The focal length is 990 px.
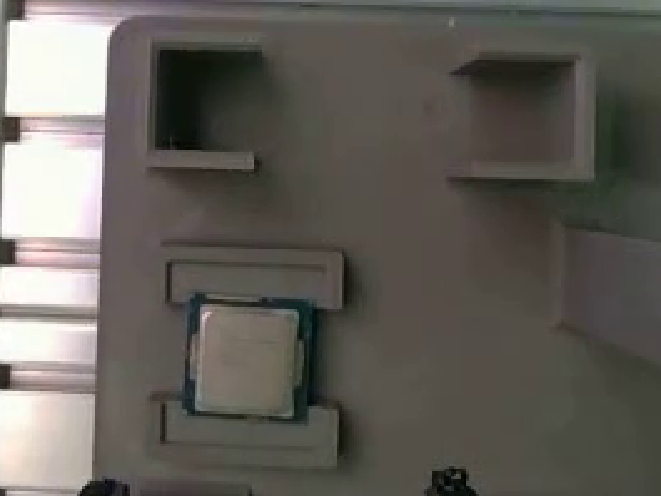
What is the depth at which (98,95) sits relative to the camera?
311 millimetres

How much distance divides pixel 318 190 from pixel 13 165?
99mm

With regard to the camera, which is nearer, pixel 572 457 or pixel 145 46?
pixel 145 46

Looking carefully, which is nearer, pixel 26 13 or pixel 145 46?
pixel 145 46

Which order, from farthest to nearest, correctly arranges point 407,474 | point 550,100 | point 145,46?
1. point 407,474
2. point 550,100
3. point 145,46

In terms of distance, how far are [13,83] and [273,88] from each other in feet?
0.278

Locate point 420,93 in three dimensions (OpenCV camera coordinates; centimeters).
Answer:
(2.8, -4.9, 31.3)

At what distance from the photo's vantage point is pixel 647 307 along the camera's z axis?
256 mm

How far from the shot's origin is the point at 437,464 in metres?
0.323

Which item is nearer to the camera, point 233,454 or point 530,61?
point 530,61

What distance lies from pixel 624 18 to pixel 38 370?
8.75 inches

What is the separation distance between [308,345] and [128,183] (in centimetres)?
7.5

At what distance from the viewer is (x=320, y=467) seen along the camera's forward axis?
309 millimetres

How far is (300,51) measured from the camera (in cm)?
30.9

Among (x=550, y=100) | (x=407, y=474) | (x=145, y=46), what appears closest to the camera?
(x=145, y=46)

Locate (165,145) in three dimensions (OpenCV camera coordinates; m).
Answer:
(-0.049, -0.030, 0.288)

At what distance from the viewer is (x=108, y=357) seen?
312 mm

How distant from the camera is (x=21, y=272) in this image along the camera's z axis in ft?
1.034

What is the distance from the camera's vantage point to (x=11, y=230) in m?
0.313

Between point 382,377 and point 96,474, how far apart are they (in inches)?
3.77

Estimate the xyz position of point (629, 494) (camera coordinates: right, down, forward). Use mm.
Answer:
(92, 76, 330)

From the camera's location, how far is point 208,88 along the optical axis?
0.307m

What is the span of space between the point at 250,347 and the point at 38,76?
111mm
